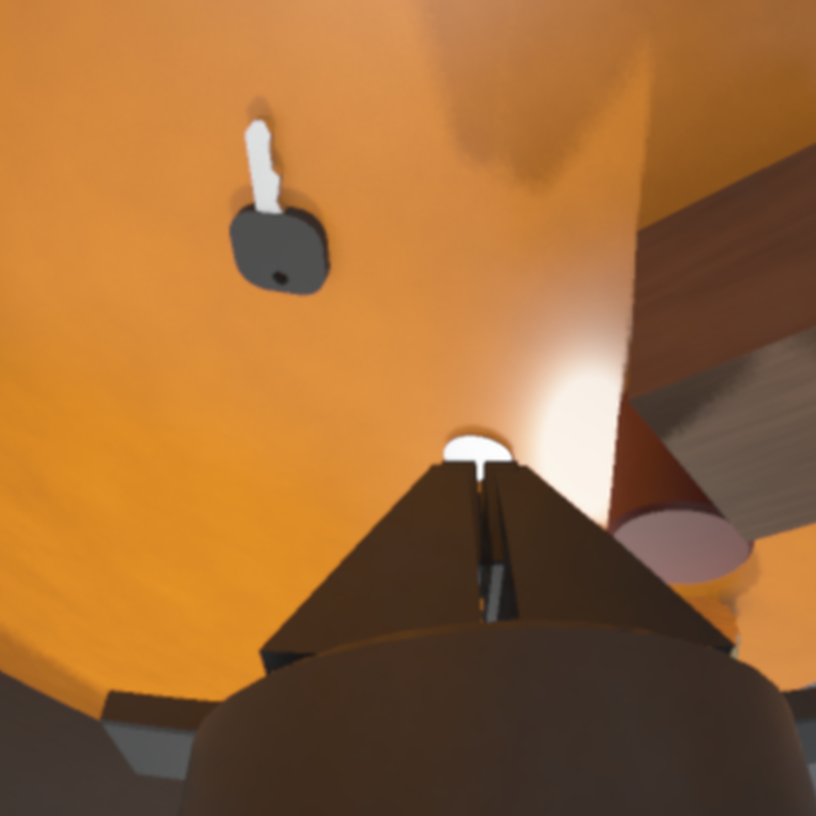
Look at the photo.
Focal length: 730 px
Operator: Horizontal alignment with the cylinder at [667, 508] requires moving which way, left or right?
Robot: Confirmed: right.
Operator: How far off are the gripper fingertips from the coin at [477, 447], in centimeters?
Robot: Approximately 5.2 cm.
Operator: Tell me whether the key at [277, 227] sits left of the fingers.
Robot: yes
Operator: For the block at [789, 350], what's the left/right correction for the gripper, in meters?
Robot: Estimate: 0.040 m right.
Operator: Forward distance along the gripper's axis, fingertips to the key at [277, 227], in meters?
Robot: I'd say 0.040 m.
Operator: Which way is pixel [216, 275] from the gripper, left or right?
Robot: Going by the photo, left.
